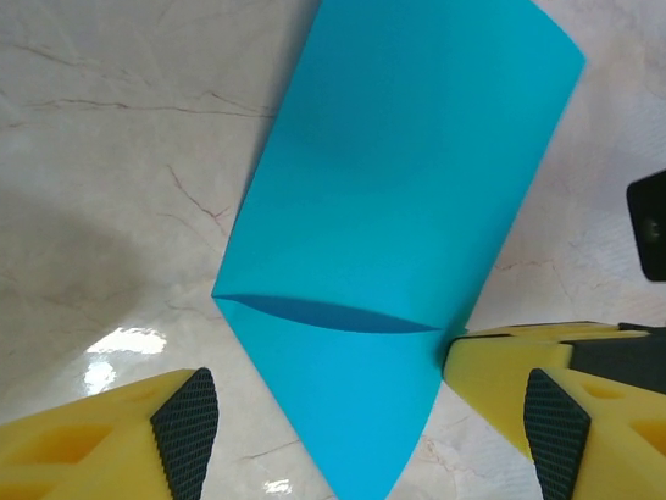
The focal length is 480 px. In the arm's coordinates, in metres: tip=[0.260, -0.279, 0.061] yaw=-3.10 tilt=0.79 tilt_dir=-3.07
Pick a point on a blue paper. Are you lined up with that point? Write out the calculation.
Blue paper: pixel (433, 83)
Spot straight below the gripper: (247, 303)
Error right in the picture ≈ 0.063 m
Error up in the picture ≈ 0.046 m
Picture right, in the arm's axes = (cos(yaw), sin(yaw)) = (cos(-3.10), sin(-3.10)) = (-0.999, -0.042)
Picture up, in the arm's axes = (-sin(yaw), cos(yaw)) = (0.042, -0.999)
Move = error right * picture right + error up * picture up = 0.063 * (-0.999, -0.042) + 0.046 * (0.042, -0.999) = (-0.061, -0.049) m
Target = tip + move = (0.260, -0.279) + (-0.061, -0.049) = (0.199, -0.328) m
Distance to move = sqrt((-0.061)^2 + (-0.049)^2) = 0.078 m
Lined up (within 0.02 m)? 0.078 >= 0.02, so no
